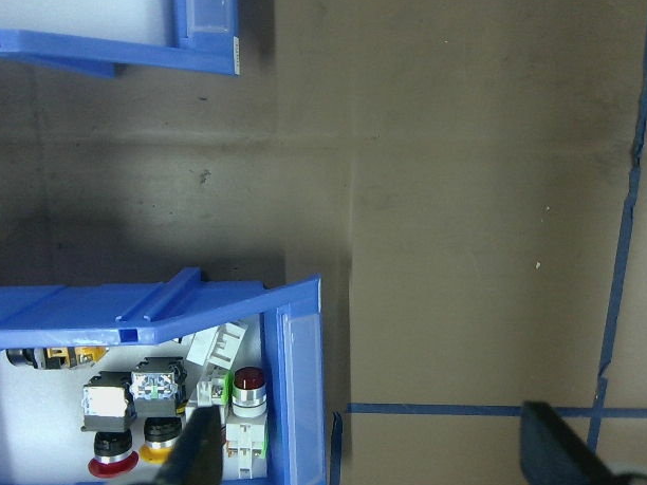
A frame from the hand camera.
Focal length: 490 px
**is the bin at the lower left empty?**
no, it has several electrical-looking parts in it.

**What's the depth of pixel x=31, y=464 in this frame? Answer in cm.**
43.8 cm

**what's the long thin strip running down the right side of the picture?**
it's a strip of blue tape stuck on the brown surface.

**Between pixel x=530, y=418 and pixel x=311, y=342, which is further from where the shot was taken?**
pixel x=311, y=342

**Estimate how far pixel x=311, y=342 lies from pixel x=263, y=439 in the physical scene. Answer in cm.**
9.2 cm

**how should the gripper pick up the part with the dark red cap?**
grip its sides gently from above

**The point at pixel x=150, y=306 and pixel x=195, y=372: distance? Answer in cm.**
10.9 cm

